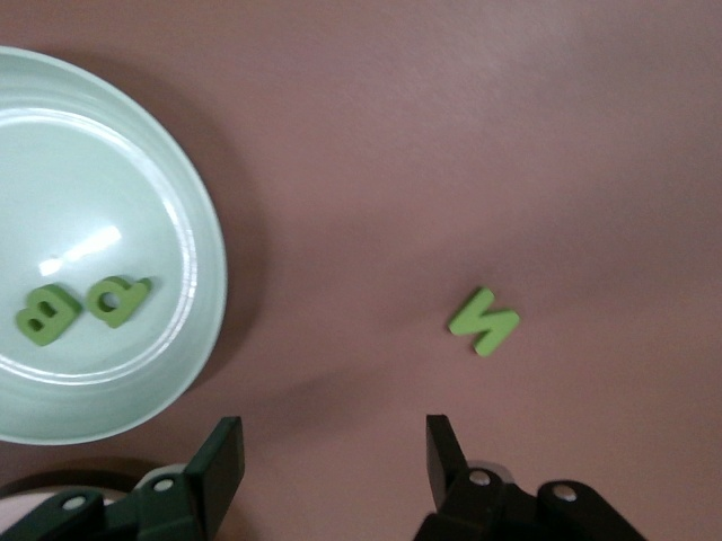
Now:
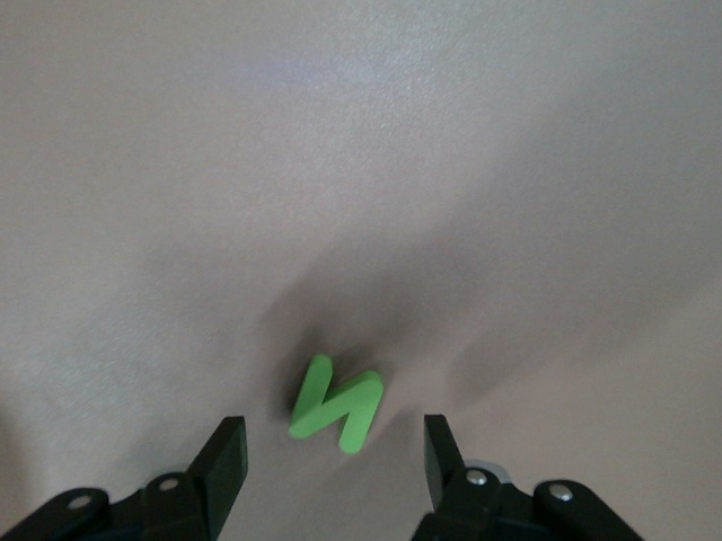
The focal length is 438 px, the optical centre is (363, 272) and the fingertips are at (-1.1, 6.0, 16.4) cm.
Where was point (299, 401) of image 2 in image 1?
[464, 310]
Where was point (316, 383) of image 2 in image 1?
[479, 301]
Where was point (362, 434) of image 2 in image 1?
[493, 346]
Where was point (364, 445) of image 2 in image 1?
[492, 354]
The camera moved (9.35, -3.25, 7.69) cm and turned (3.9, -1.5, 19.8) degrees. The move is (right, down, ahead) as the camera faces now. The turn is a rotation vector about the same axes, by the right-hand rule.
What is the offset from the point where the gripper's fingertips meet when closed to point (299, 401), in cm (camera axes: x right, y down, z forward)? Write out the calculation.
Same point in image 1: (464, 310)
Lens distortion: small
With the camera's turn undone = (464, 310) rotated by (-3.9, 1.5, -19.8) degrees = (489, 301)
Disparity in x = 489 - 299 = 190 px
Pixels from centre = 489 - 363 = 126 px
Depth = (focal length * move right - pixels from centre * move ahead) / disparity = (438 * 9.35 - 126 * 7.69) / 190 = (4095.3 - 968.94) / 190 = 3126.36 / 190 = 16.5 cm
Right of the camera = (x - centre x) * depth / focal length = (299 - 363) * 16.5 / 438 = -2.4 cm
Down from the camera = (y - centre y) * depth / focal length = (401 - 272) * 16.5 / 438 = 4.9 cm
Offset = (right, down, depth) - fingertips = (-2.4, 4.9, 16.5) - (-1.1, 6.0, 16.4) = (-1.3, -1.1, 0.1) cm
Would closing now pinch that exact spot? maybe
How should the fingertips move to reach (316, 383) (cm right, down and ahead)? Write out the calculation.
Same point in image 1: (479, 301)
Lens distortion: small
With the camera's turn undone = (479, 301) rotated by (-3.9, 1.5, -19.8) degrees = (500, 287)
Disparity in x = 500 - 316 = 184 px
Pixels from centre = 500 - 363 = 137 px
Depth = (focal length * move right - pixels from centre * move ahead) / disparity = (438 * 9.35 - 137 * 7.69) / 184 = (4095.3 - 1053.53) / 184 = 3041.77 / 184 = 16.5 cm
Right of the camera = (x - centre x) * depth / focal length = (316 - 363) * 16.5 / 438 = -1.8 cm
Down from the camera = (y - centre y) * depth / focal length = (383 - 272) * 16.5 / 438 = 4.2 cm
Offset = (right, down, depth) - fingertips = (-1.8, 4.2, 16.5) - (-1.1, 6.0, 16.4) = (-0.7, -1.8, 0.1) cm
Would closing now pinch that exact spot? maybe
